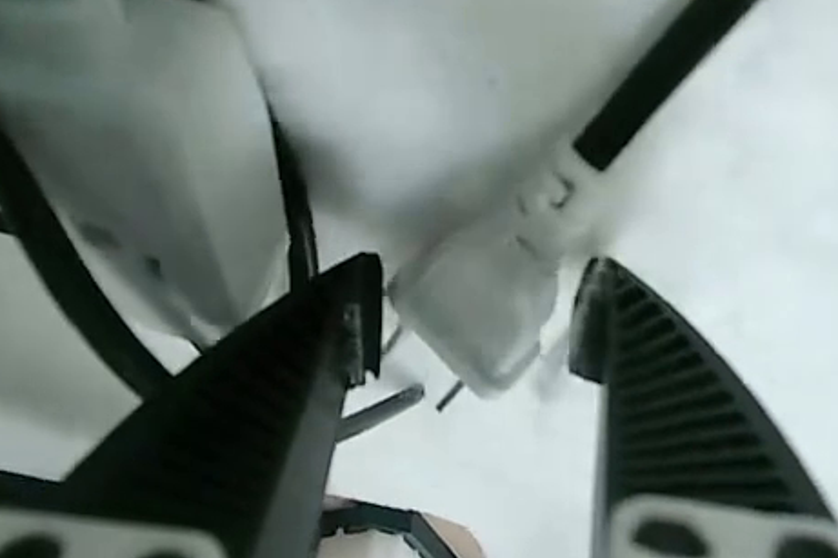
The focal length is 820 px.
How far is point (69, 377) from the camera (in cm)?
19.4
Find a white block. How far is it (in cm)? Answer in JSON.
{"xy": [142, 133], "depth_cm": 8.4}
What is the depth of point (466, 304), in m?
0.12
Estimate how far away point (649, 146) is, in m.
0.10
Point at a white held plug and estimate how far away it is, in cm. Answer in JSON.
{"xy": [475, 304], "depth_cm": 11.7}
